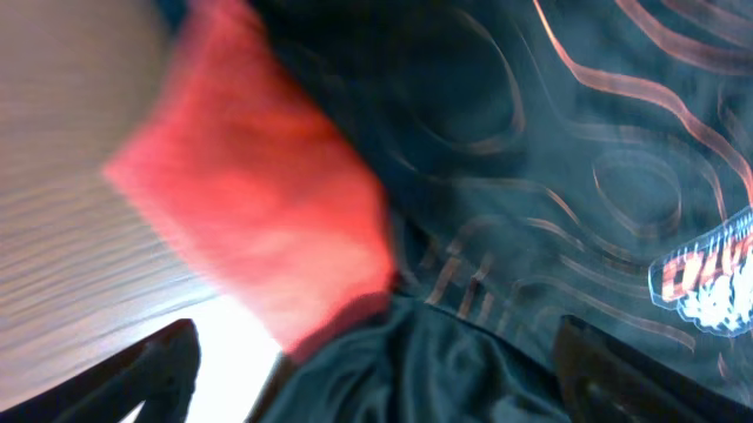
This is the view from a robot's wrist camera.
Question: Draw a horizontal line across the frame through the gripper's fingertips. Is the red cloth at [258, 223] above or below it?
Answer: Above.

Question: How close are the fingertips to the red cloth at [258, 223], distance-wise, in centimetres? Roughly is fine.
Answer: Roughly 9 cm.

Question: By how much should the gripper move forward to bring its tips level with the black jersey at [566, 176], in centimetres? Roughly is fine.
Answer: Roughly 12 cm.

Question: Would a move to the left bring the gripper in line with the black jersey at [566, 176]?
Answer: No.

